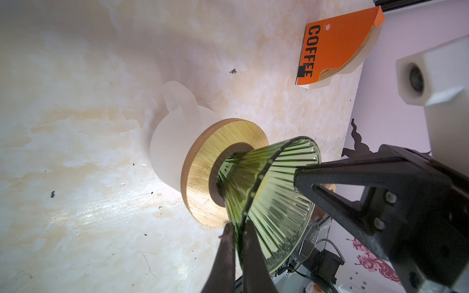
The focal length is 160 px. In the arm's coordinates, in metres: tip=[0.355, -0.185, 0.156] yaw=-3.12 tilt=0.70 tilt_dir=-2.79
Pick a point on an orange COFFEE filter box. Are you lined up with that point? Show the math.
Orange COFFEE filter box: at (341, 39)
Where the gripper would land if lowered straight down: (197, 195)
Offset right in the image ≈ 0.290 m
Offset up in the image ≈ 0.159 m
Image right, in the arm's axes = (cos(yaw), sin(yaw)) = (cos(-3.12), sin(-3.12)) = (-1.000, -0.022)
Image up, in the arm's axes = (-sin(yaw), cos(yaw)) = (0.022, -1.000)
Move = offset right × image right + offset up × image up = 0.290 × (-1.000, -0.022) + 0.159 × (0.022, -1.000) = (-0.287, -0.165) m
New position = tip + move = (0.355, -0.185) + (-0.287, -0.165) = (0.068, -0.350) m
Distance to move = √((-0.287)² + (-0.165)²) = 0.331 m
Lined up (within 0.02 m)? 0.331 ≥ 0.02, so no
